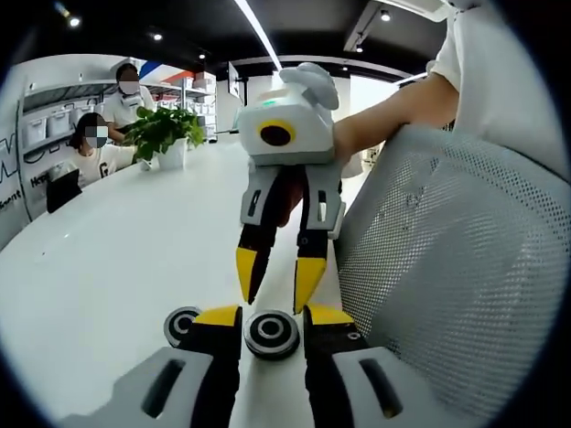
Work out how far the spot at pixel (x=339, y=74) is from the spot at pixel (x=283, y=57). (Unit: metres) 1.78m.
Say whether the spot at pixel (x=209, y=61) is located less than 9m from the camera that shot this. Yes.
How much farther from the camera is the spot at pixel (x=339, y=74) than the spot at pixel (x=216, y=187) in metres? 3.91m.
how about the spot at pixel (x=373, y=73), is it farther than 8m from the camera No.
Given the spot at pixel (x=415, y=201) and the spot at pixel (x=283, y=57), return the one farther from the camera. The spot at pixel (x=283, y=57).
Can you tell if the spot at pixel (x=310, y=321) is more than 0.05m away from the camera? Yes.
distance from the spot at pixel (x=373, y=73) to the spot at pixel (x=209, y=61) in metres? 4.55m.
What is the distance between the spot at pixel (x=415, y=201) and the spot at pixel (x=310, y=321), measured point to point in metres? 0.16m.
